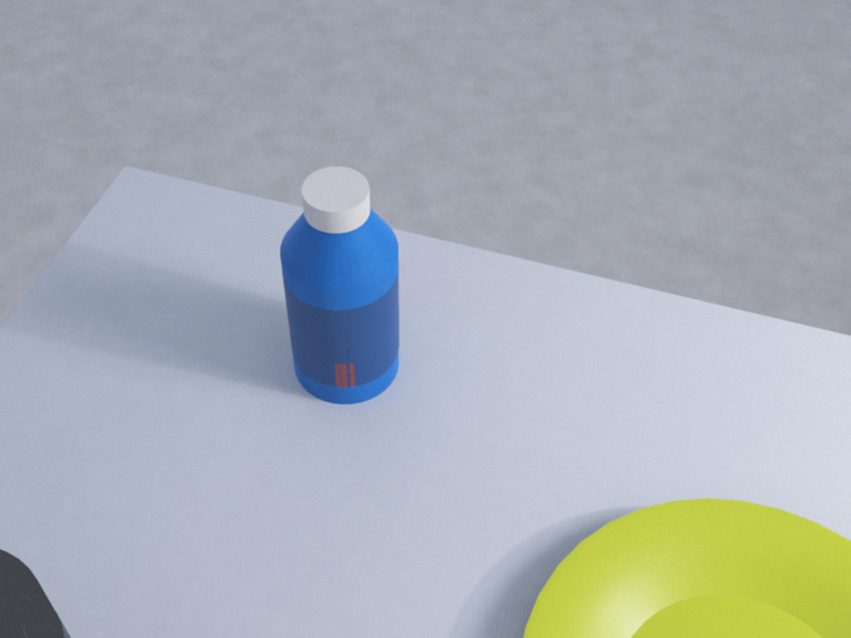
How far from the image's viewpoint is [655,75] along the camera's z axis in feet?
7.58

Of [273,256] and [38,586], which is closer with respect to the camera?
[38,586]

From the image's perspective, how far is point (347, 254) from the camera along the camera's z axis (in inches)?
18.38

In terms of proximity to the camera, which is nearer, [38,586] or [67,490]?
[38,586]

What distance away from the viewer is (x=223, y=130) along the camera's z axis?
216.0cm

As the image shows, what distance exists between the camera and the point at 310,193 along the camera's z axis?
0.46 meters

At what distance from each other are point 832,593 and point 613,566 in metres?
0.10

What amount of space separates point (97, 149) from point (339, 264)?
5.874 ft

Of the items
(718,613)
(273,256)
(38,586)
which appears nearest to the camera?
(38,586)

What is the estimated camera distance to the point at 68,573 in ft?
1.55

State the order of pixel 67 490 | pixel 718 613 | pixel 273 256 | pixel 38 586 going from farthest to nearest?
pixel 273 256 > pixel 67 490 > pixel 718 613 > pixel 38 586

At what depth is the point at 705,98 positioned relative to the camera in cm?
225.7

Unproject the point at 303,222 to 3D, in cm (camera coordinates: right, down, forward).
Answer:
(-5.6, -4.4, 47.2)

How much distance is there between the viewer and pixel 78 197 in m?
2.02

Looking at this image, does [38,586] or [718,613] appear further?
[718,613]

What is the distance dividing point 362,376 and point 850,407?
0.25 metres

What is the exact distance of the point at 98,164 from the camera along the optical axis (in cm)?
208.2

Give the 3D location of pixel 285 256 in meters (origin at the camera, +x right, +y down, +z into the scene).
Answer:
(-0.065, -0.029, 0.481)

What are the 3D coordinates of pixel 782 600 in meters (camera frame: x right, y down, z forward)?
(0.159, 0.126, 0.464)

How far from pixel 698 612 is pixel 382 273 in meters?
0.21

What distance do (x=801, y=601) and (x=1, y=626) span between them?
0.34m

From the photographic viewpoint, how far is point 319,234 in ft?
1.52
